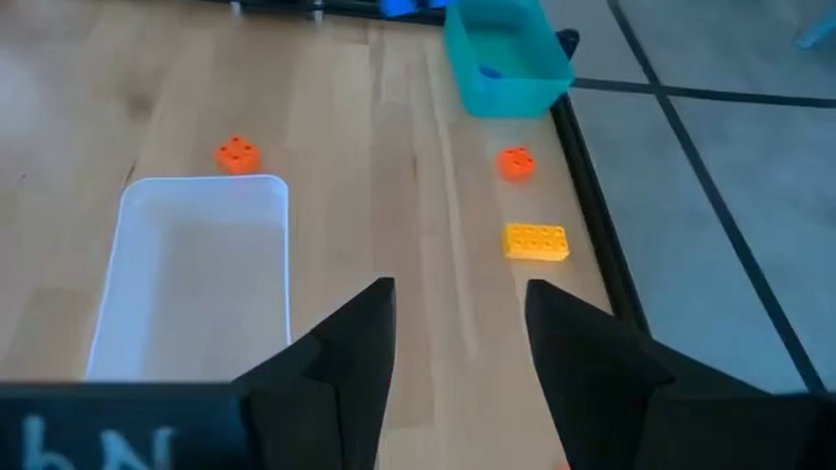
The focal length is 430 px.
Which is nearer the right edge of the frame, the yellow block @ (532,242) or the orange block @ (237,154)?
the yellow block
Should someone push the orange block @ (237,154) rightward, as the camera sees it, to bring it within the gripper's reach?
yes
